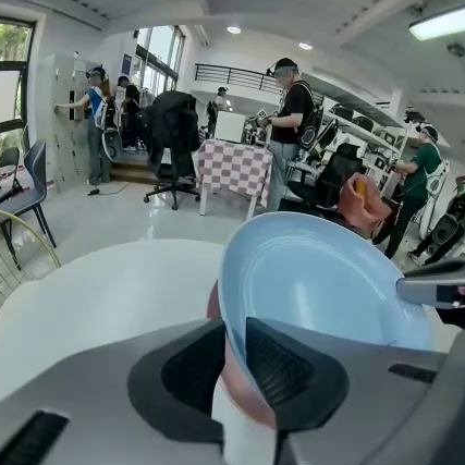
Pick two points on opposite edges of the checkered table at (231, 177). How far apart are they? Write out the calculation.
True size ≈ 67.5 cm
Edge pixels: (196, 176), (269, 180)
Size in the image = √((269 − 196)² + (180 − 176)²) = 73 px
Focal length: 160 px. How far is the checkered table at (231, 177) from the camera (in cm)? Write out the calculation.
Distance = focal length × true size / size in the image = 160 × 67.5 / 73 = 147.9 cm
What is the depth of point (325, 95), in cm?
184.4
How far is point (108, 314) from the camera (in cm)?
16.4
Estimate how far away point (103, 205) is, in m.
1.54
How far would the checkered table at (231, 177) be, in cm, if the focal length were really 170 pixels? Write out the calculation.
Distance = focal length × true size / size in the image = 170 × 67.5 / 73 = 157.2 cm
